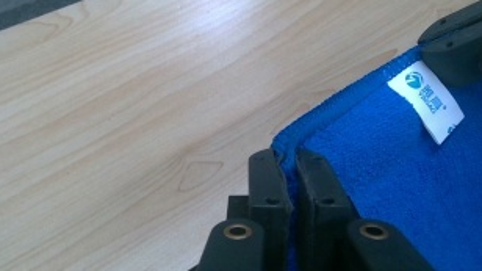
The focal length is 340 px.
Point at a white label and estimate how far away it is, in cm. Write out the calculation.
Location: (415, 83)
Edges: (416, 111), (444, 88)
Size in the image = √((444 − 416)² + (111 − 88)²) = 36 px
Real size ≈ 1.5 cm
Depth = focal length × real size / size in the image = 340 × 1.5 / 36 = 14.2 cm
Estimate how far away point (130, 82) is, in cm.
23.4
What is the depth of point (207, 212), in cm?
19.1
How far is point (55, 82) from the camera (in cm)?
23.0
